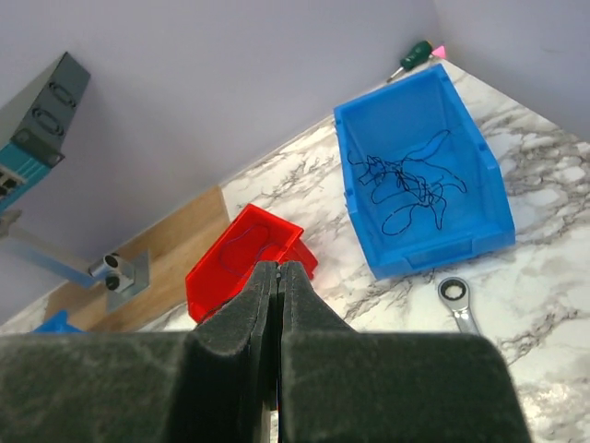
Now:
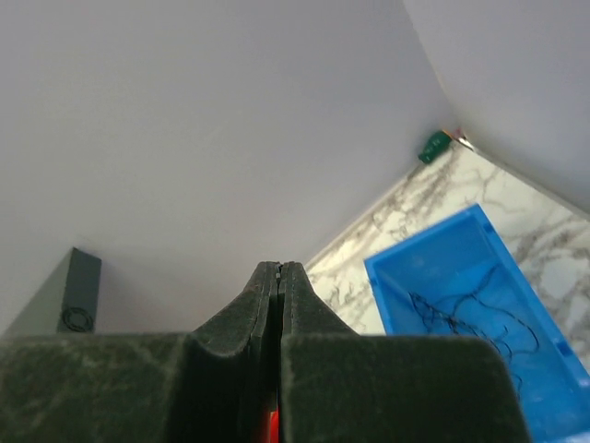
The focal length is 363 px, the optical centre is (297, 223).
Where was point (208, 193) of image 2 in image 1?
[205, 35]
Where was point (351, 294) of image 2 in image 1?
[316, 166]
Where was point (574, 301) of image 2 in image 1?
[503, 162]
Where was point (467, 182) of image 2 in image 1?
hidden
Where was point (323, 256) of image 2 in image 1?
[297, 139]
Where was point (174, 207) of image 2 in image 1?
[171, 39]
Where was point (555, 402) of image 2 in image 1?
[469, 229]
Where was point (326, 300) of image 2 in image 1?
[292, 171]
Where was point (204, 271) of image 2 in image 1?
[185, 122]
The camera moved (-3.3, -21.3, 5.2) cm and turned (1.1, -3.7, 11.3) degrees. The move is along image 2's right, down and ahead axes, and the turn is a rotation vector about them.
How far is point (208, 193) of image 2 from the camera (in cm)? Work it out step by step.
Same point in image 1: (205, 35)
Lens distortion: small
With the camera's turn undone = (205, 35) rotated by (-1.1, 3.7, -11.3) degrees = (197, 66)
Disparity in y = 66 - 193 = -127 px
Pixels from centre = 66 - 223 = -157 px
Depth = (focal length * move down - pixels from centre * move ahead) / disparity = (363 * (-21.3) - (-157) * 5.2) / (-127) = (-7731.9 - (-816.4)) / (-127) = -6915.5 / (-127) = 54.5 cm
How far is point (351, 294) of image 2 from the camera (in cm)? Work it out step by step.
Same point in image 1: (316, 166)
Lens distortion: small
With the camera's turn undone = (316, 166) rotated by (-1.1, 3.7, -11.3) degrees = (328, 168)
Disparity in y = 168 - 294 = -126 px
Pixels from centre = 168 - 223 = -55 px
Depth = (focal length * move down - pixels from centre * move ahead) / disparity = (363 * (-21.3) - (-55) * 5.2) / (-126) = (-7731.9 - (-286)) / (-126) = -7445.9 / (-126) = 59.1 cm
